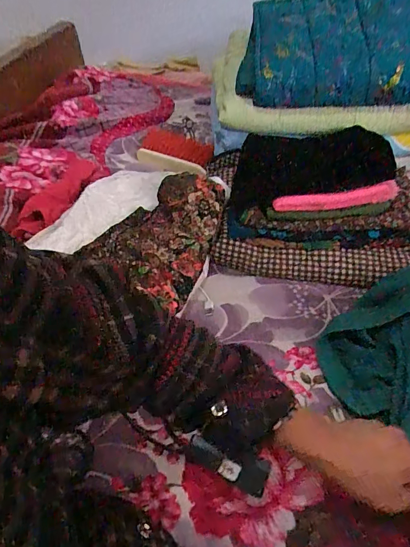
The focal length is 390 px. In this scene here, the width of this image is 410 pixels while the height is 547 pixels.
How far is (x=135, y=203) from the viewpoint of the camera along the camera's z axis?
0.695 meters

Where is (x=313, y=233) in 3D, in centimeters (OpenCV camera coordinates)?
(17.1, -6.2, 60.8)

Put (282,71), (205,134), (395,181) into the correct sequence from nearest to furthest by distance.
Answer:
1. (395,181)
2. (282,71)
3. (205,134)

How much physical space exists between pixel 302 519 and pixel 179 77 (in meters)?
1.213

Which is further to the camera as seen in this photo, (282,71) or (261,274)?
(282,71)

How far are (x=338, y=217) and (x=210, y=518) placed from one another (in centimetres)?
44.5

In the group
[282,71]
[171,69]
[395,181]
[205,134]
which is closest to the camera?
[395,181]

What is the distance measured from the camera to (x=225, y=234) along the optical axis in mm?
632

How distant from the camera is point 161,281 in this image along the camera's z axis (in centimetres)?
56.2

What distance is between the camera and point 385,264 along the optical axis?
60.1cm

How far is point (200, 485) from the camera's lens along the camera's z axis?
0.427m

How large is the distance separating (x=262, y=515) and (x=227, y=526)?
0.127 ft

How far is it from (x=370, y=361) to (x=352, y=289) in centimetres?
13.7

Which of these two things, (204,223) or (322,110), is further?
(322,110)

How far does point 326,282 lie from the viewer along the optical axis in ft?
2.018

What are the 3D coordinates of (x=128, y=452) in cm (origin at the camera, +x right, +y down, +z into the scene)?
(-9.3, 21.7, 46.7)

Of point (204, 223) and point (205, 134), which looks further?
point (205, 134)

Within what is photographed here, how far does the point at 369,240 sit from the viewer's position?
0.606m

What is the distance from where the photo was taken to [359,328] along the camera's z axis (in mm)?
531

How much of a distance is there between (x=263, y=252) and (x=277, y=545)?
15.52 inches

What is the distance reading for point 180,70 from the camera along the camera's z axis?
1.264 meters

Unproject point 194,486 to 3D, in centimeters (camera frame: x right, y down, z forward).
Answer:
(-1.2, 23.6, 42.6)

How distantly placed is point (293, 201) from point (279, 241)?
0.224ft
